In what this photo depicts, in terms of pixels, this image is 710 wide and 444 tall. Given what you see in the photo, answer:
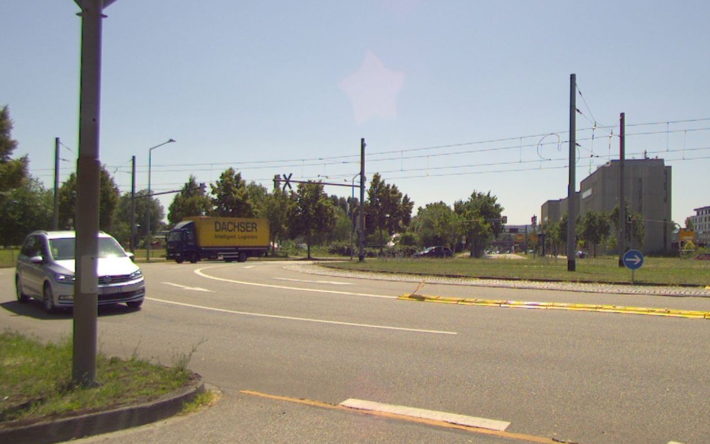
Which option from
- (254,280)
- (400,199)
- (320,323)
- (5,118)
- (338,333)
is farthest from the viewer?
(400,199)

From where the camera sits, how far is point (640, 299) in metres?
13.1

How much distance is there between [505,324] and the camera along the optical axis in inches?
375

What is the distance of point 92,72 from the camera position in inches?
219

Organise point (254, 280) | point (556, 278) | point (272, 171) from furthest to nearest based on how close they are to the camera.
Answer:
point (272, 171) → point (254, 280) → point (556, 278)

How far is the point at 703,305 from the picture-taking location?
11.9m

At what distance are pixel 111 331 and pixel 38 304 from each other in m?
4.54

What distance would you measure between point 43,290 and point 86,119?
8620 millimetres

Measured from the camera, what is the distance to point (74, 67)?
18.0ft

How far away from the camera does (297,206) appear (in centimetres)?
7114

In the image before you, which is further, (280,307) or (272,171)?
(272,171)

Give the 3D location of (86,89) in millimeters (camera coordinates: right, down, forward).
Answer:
(-2425, -1155, 5594)

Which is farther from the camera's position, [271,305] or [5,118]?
[5,118]

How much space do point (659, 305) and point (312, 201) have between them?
58052mm

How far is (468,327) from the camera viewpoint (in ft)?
30.3

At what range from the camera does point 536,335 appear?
8607mm

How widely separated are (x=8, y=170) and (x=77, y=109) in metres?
36.6

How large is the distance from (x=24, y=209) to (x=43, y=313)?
76.7 m

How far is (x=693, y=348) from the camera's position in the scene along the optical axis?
7578 millimetres

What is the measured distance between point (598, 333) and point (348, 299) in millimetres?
6032

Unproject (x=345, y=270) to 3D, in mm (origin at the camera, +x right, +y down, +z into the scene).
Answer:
(-317, 1833, 23368)

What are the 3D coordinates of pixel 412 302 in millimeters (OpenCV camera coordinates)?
(1240, 1659, 12619)

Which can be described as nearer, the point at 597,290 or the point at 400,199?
the point at 597,290
